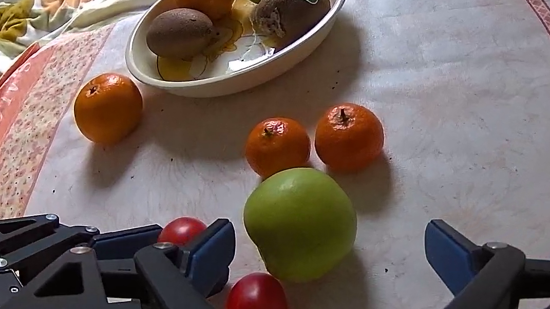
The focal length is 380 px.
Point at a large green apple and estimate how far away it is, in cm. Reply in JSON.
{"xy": [300, 218], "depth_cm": 16.0}
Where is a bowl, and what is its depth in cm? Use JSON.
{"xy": [243, 47], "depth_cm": 31.0}
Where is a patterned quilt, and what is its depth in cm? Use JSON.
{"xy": [26, 7], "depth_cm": 90.9}
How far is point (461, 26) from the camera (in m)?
0.287
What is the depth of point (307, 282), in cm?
18.5
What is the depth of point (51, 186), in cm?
26.4
